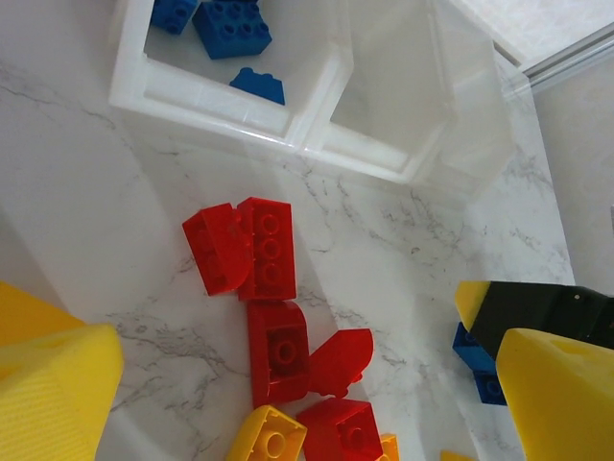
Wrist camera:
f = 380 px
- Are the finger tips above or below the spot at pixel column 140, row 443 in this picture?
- In the picture, the finger tips are above the spot at pixel column 140, row 443.
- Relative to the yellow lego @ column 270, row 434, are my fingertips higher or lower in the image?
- The fingertips are higher in the image.
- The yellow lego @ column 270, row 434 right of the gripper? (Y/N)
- N
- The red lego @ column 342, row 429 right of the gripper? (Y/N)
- Y
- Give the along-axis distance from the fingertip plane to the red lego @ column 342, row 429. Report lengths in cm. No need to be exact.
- 6 centimetres in the pointing direction.
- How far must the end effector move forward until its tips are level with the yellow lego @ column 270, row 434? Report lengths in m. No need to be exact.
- Close to 0.06 metres.
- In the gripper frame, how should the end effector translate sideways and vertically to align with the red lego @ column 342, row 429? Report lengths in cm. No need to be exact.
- It's 2 centimetres right and 13 centimetres down in the gripper's frame.
